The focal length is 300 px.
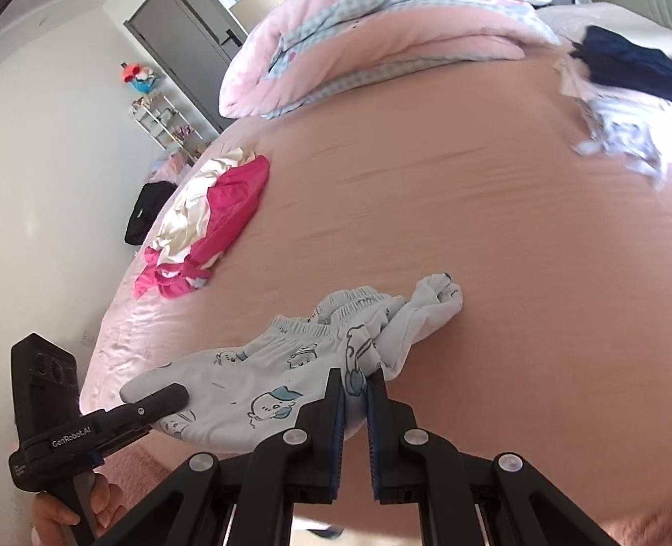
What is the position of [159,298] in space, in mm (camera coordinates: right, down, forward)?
(-380, 46, 575)

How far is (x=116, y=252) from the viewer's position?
72.23 inches

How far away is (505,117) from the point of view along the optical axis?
0.367m

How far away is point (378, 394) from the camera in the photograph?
3.76 inches

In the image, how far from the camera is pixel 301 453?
0.230 feet

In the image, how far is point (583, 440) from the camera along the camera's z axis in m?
0.128

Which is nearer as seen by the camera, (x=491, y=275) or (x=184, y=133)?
(x=491, y=275)

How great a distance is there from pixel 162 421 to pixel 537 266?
0.316 metres

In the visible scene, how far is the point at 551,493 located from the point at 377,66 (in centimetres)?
87.0

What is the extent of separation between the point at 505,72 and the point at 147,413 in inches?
29.51

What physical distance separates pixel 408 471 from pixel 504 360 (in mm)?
169

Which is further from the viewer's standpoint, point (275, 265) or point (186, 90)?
point (186, 90)

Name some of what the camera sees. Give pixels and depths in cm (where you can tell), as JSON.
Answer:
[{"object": "pale-blue printed shorts", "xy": [279, 374]}, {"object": "pink bed", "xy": [507, 231], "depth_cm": 26.0}]

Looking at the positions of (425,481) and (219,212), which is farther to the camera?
(219,212)

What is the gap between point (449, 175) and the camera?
34.9 cm

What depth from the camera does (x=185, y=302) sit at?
500 millimetres

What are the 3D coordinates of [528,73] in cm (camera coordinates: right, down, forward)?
(36.6, -40.8, 41.8)

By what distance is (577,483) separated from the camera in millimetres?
112
